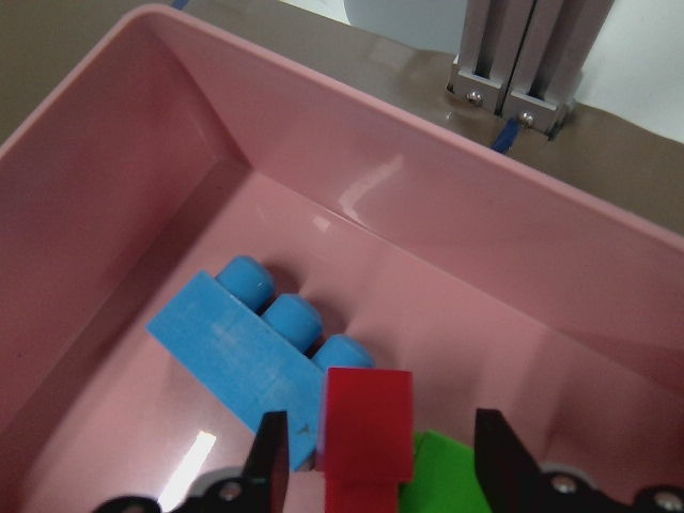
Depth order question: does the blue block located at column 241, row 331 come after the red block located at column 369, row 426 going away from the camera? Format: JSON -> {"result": true}
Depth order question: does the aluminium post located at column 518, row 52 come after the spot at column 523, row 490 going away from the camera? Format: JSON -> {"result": true}
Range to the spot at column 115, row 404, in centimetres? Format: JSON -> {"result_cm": 25.1}
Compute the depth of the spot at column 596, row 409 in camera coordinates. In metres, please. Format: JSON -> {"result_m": 0.228}
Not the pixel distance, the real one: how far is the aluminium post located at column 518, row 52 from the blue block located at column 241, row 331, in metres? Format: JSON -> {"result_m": 0.191}
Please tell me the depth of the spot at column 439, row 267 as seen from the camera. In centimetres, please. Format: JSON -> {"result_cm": 25.9}
